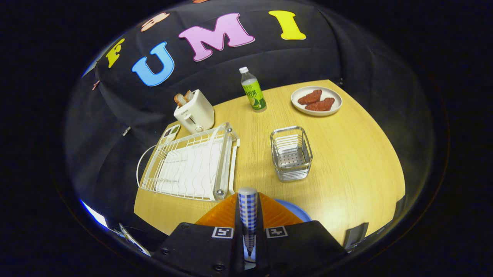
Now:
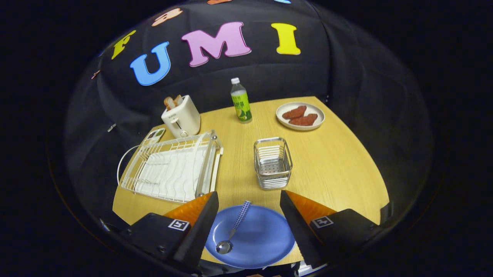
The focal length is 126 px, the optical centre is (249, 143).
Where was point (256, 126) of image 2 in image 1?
[271, 114]
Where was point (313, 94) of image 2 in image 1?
[327, 78]
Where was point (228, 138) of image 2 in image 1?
[244, 129]
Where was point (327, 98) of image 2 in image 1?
[341, 81]
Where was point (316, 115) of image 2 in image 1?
[332, 99]
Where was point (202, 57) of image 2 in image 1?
[205, 51]
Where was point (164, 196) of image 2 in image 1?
[183, 193]
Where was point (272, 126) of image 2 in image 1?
[288, 113]
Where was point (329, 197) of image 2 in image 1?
[350, 189]
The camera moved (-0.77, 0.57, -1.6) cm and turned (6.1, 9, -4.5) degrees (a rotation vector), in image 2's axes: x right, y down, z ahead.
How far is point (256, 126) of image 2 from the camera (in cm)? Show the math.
In image 1: (271, 114)
Lens distortion: too large to triangulate
Depth: about 48.6 cm
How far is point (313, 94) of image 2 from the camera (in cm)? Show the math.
In image 1: (327, 78)
Lens distortion: too large to triangulate
Depth: about 74.2 cm
